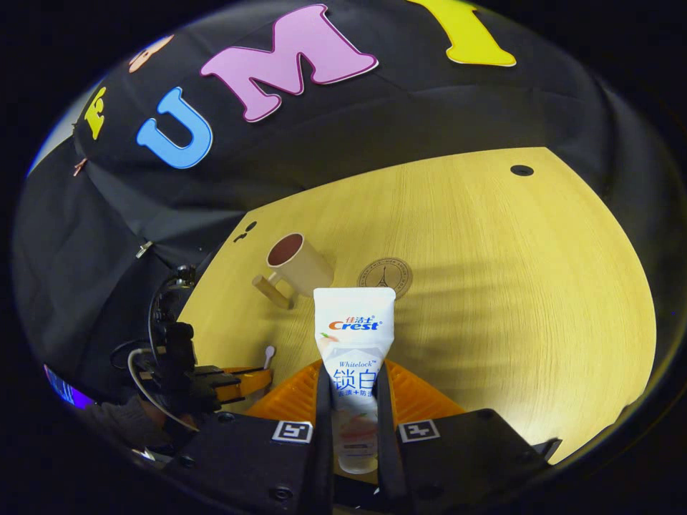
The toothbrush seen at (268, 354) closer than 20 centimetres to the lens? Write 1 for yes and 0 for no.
0
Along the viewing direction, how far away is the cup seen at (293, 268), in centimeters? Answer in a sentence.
The cup seen at (293, 268) lies at roughly 34.6 centimetres from the camera.
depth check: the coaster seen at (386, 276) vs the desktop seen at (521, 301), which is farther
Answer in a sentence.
Between the coaster seen at (386, 276) and the desktop seen at (521, 301), the one lying at greater depth is the coaster.
